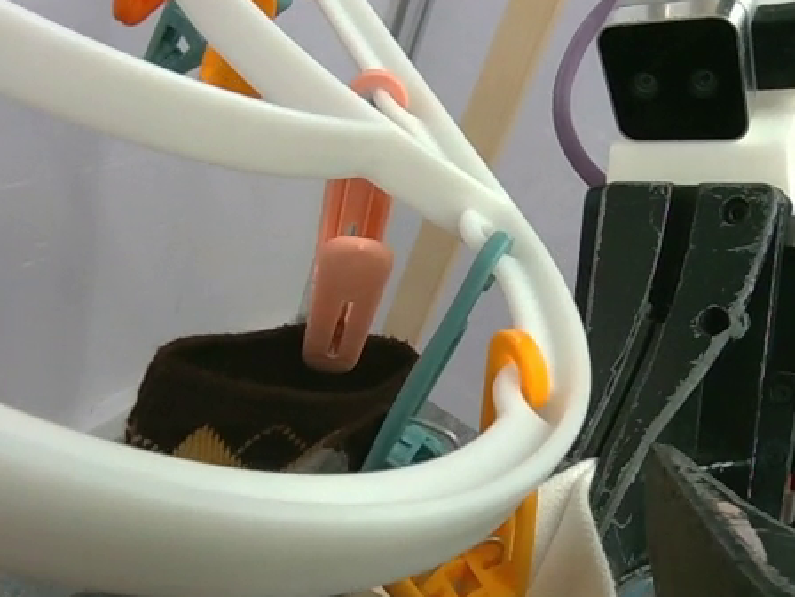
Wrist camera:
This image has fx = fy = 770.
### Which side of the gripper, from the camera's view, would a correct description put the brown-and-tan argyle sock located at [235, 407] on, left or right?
Left

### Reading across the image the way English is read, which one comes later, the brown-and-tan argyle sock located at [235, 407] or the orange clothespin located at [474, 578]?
The orange clothespin

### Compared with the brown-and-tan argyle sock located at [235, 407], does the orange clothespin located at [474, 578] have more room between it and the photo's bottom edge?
No

